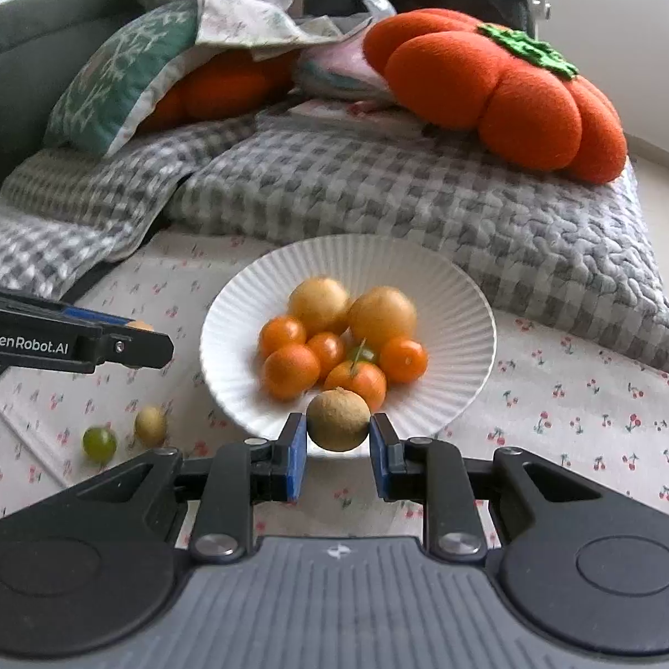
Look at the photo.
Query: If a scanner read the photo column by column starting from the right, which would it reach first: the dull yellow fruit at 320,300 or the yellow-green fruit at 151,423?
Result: the dull yellow fruit
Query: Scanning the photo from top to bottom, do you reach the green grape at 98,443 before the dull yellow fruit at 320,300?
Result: no
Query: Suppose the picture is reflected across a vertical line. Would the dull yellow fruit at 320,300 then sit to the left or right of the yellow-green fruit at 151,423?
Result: left
